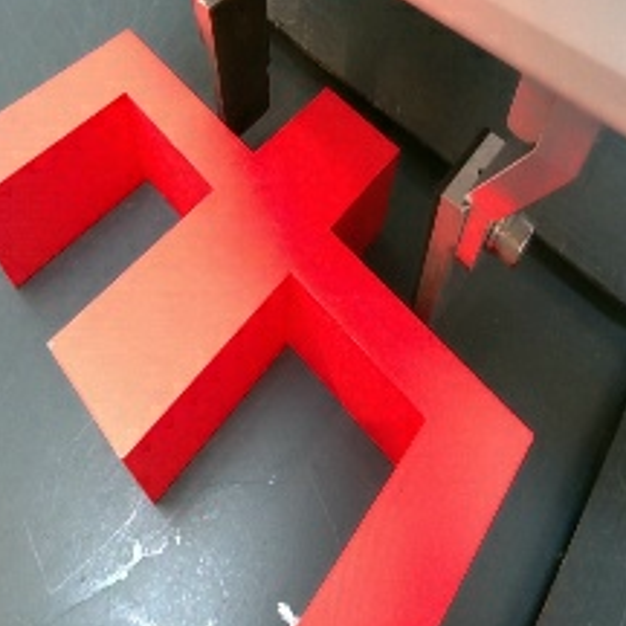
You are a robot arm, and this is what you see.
From the camera, the surface at (447, 71) is more distant than the surface at (221, 352) by 5 centimeters.
The offset in depth of the surface at (276, 331) relative to the surface at (470, 398) is 2 centimeters.
The surface at (314, 381) appears at a camera distance of 14 centimeters.
Seen from the camera, the surface at (297, 230) lies at a depth of 12 centimeters.
A straight line from the surface at (447, 71) to the surface at (221, 352) would be 12 centimeters long.
In this image, the depth of the surface at (526, 302) is roughly 16 centimeters.
